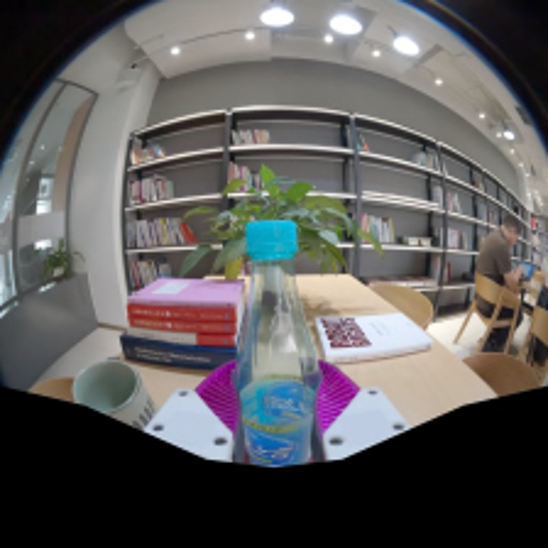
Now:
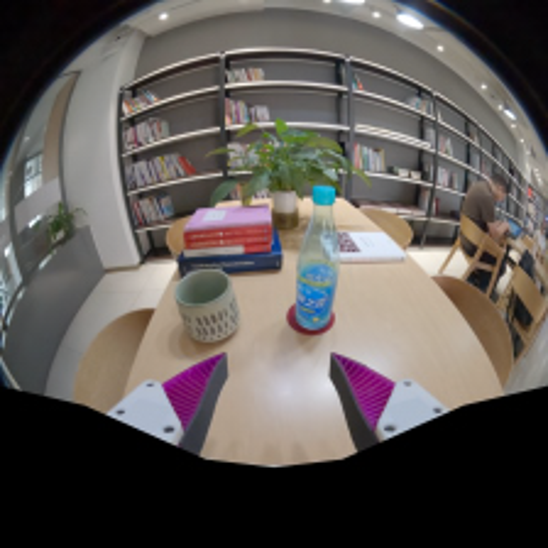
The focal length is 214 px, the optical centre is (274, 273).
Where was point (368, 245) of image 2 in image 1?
[381, 334]
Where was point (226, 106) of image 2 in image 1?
[230, 171]
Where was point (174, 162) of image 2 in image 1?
[175, 227]
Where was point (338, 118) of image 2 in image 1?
[345, 186]
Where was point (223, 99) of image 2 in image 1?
[228, 162]
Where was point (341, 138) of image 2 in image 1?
[348, 209]
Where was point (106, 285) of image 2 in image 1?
[96, 338]
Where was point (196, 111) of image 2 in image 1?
[202, 174]
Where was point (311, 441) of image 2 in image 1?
out of view
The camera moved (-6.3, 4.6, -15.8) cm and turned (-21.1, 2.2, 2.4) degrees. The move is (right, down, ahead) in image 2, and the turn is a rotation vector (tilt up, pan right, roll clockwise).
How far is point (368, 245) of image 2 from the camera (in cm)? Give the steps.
Match in image 1: (381, 334)
Lens distortion: too large to triangulate
Depth ≈ 57.5 cm
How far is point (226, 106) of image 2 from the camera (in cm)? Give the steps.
Match in image 1: (230, 171)
Lens distortion: too large to triangulate
Depth ≈ 135.0 cm
